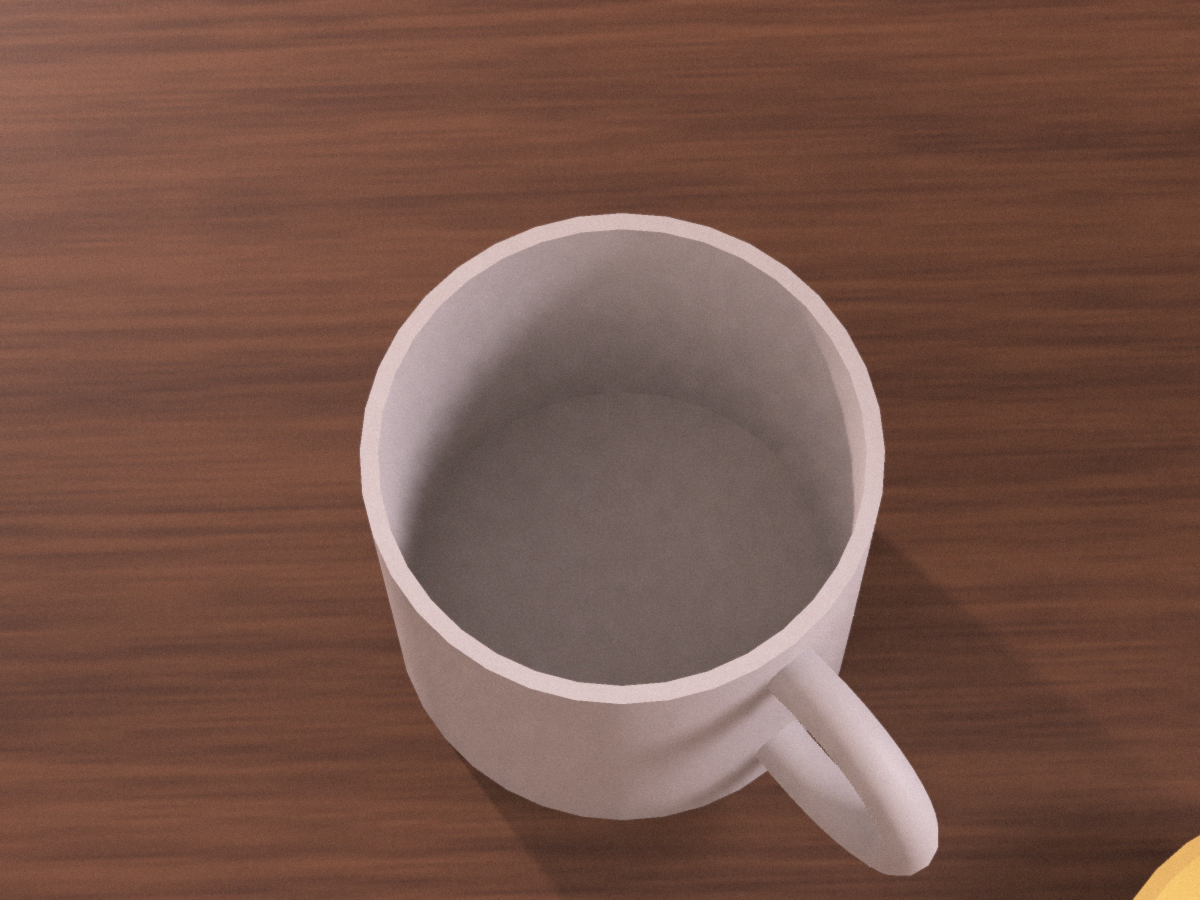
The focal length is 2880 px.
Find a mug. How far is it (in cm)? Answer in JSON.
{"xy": [638, 529], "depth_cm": 54.9}
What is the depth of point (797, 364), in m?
0.508
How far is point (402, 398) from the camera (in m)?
0.493
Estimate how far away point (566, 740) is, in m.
0.485
